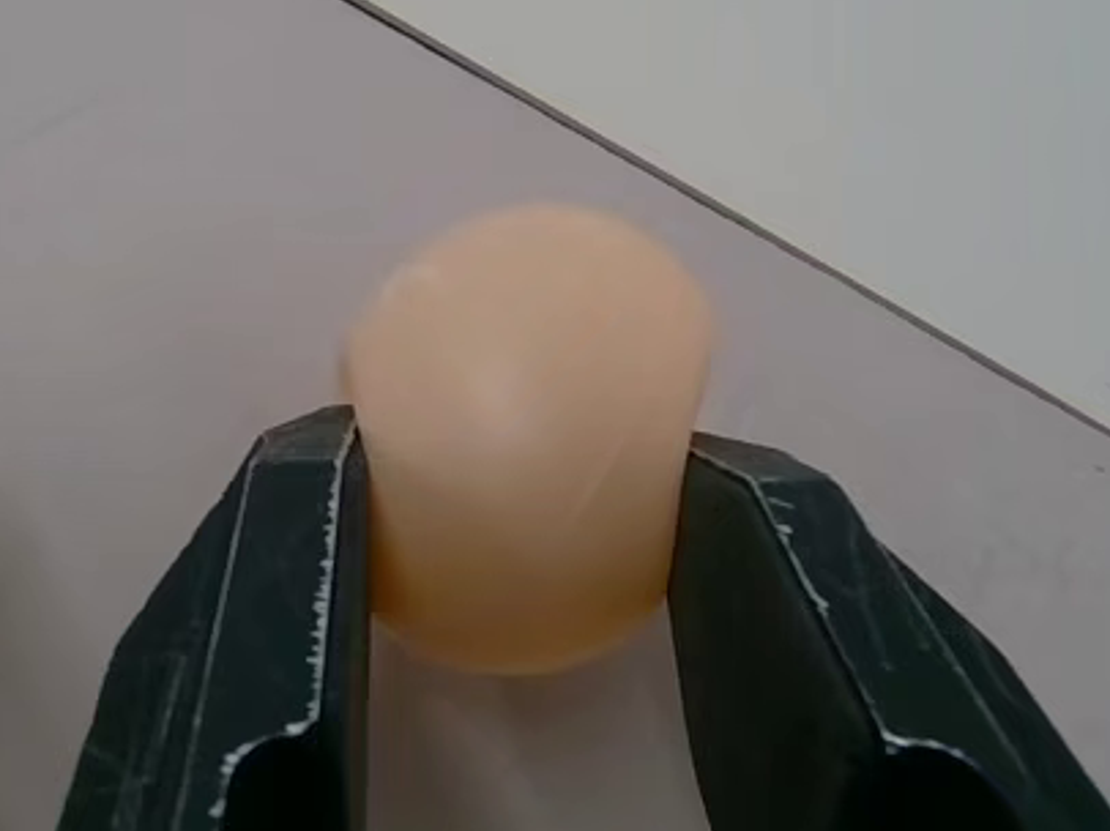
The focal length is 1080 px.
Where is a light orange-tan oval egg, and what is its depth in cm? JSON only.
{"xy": [531, 359], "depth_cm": 8.6}
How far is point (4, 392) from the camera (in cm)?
11.6
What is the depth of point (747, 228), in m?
0.151
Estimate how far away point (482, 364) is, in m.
0.086
